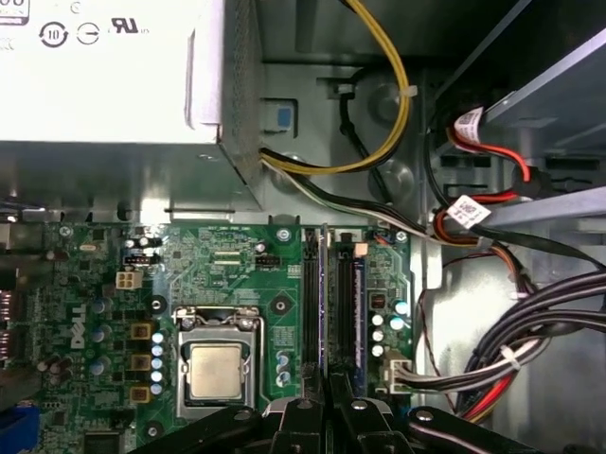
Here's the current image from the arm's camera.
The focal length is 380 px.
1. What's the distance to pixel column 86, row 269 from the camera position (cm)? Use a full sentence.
The depth of pixel column 86, row 269 is 23 centimetres.
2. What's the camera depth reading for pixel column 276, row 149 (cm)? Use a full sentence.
Measured from the camera, pixel column 276, row 149 is 25 centimetres away.
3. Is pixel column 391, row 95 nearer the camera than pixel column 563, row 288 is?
no
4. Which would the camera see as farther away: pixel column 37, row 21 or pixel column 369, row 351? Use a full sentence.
Comparing pixel column 369, row 351 and pixel column 37, row 21, the more distant object is pixel column 369, row 351.
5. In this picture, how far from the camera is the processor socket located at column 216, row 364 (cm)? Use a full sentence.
Relative to the camera, the processor socket located at column 216, row 364 sits at a depth of 22 centimetres.
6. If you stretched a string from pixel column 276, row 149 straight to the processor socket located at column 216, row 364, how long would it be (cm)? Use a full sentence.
Measured point to point, pixel column 276, row 149 and the processor socket located at column 216, row 364 are 14 centimetres apart.
